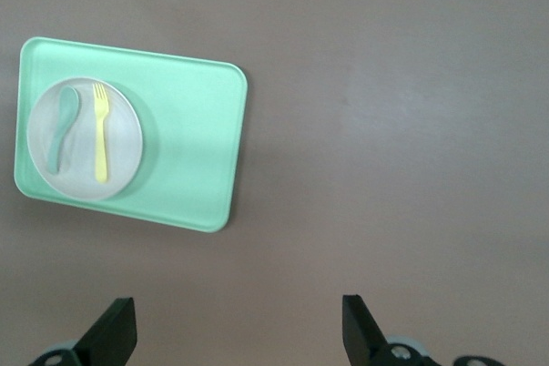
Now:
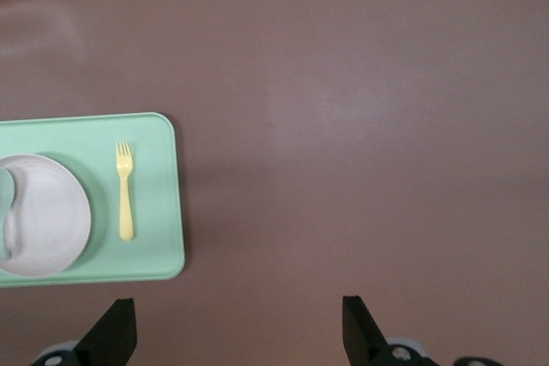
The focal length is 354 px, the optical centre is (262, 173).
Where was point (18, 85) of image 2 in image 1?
[105, 8]
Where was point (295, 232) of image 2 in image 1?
[340, 221]
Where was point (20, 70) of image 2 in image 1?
out of view
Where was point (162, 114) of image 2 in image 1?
[239, 67]
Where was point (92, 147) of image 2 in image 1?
[160, 85]
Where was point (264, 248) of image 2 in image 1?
[305, 228]
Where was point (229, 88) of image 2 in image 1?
[311, 58]
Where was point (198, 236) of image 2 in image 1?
[241, 200]
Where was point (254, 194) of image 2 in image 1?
[309, 172]
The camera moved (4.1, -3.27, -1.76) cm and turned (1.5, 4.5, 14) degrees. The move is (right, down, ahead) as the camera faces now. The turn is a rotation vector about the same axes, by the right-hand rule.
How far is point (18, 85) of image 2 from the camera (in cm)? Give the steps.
Match in image 1: (105, 8)
Lens distortion: small
Without the rotation = (105, 8) rotated by (-1.5, -4.5, -14) degrees = (37, 60)
Shift in y = 60 − 85 = -25 px
Pixels from centre = 60 − 173 = -113 px
Depth = (focal length × move down − pixels from centre × move ahead) / shift = (354 × (-3.27) − (-113) × (-1.76)) / (-25) = (-1157.58 − 198.88) / (-25) = -1356.46 / (-25) = 54.3 cm
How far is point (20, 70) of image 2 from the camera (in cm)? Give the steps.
Match in image 1: out of view, so can't triangulate
Depth ≈ 54.8 cm
